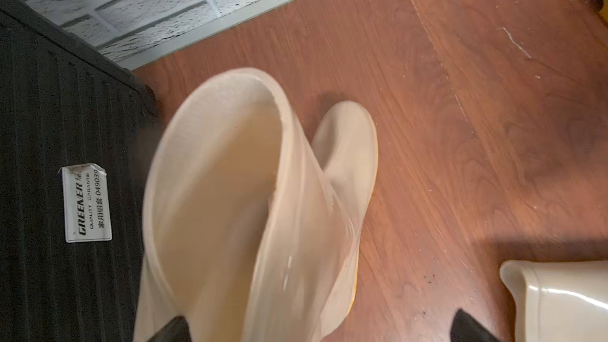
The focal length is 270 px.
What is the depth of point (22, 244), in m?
0.177
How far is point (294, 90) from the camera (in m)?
0.377
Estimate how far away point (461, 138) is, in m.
0.343
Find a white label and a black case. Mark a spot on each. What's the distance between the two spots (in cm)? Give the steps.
White label: pixel (83, 178), depth ≈ 23.3 cm
Black case: pixel (47, 107), depth ≈ 21.8 cm
Offset across the image ≈ 5.8 cm
Depth offset = 23.3 - 21.8 = 1.5 cm
Distance = √(offset across the image² + depth offset²) = √(5.8² + 1.5²) = 6.0 cm
